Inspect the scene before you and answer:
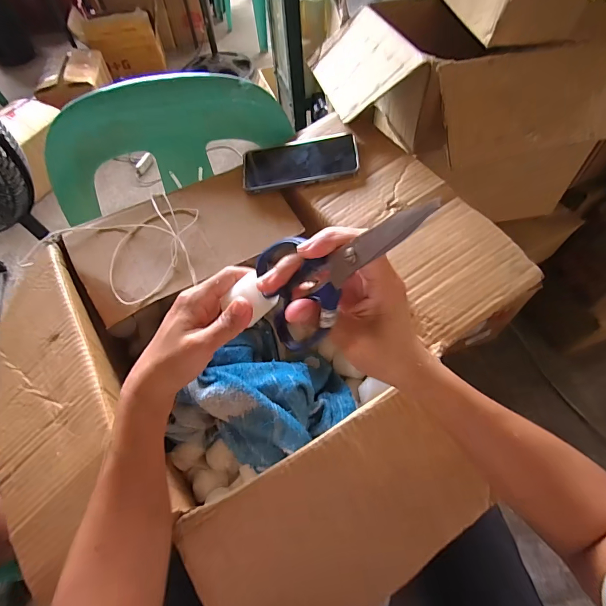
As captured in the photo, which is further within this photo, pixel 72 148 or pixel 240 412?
pixel 72 148

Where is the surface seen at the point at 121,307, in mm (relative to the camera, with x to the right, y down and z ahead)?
(-234, 6, 468)

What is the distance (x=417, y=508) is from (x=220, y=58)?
267.1 centimetres

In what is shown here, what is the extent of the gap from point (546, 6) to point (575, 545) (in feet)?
2.008

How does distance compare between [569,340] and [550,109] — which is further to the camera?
[569,340]

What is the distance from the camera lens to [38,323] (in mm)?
449

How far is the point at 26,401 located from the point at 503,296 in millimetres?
550

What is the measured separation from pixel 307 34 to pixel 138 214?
0.907 meters

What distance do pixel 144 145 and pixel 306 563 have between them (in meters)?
0.622

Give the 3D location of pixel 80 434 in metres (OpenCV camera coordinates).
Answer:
(-0.221, 0.130, 0.361)

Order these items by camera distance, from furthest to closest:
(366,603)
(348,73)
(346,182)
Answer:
(348,73)
(346,182)
(366,603)

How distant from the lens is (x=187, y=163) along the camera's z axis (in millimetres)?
635

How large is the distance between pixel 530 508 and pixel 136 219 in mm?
554

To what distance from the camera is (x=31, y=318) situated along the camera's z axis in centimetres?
46.7

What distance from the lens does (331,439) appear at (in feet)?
1.115

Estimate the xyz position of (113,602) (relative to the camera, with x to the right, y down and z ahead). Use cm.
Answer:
(-13.1, 20.7, 25.2)

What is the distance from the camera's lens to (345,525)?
33.1cm

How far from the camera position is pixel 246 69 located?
2.257 metres

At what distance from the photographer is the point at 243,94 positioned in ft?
1.853

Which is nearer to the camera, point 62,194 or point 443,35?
point 62,194

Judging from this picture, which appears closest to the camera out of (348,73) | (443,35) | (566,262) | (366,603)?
(366,603)

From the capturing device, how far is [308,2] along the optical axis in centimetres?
102.7

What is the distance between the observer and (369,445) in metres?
0.348
